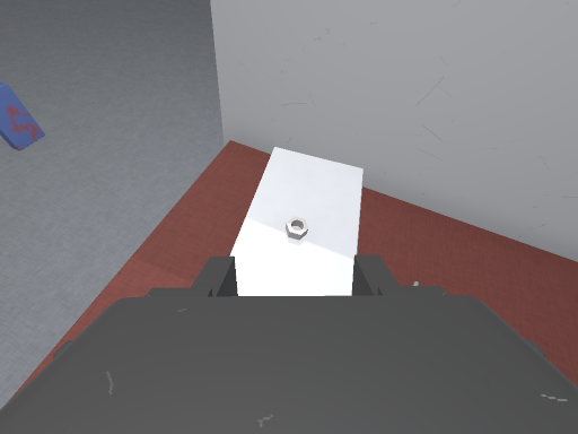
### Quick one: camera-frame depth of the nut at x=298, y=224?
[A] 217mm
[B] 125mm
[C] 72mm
A

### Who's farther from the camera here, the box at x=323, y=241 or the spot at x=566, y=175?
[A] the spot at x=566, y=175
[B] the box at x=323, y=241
A

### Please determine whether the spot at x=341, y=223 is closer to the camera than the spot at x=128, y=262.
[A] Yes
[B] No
A

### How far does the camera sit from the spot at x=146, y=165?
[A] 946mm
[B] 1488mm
B

